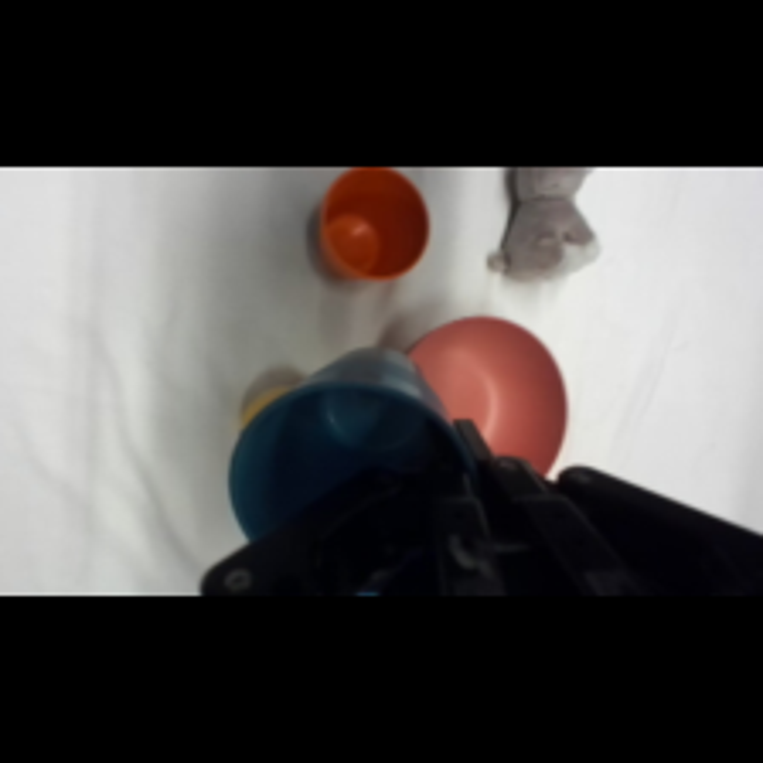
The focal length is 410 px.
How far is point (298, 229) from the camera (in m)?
0.351
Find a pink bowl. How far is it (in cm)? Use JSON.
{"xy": [488, 372], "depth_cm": 41.3}
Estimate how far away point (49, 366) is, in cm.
31.2
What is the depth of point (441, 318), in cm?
39.8
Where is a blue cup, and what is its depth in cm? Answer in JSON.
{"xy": [372, 410], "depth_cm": 19.7}
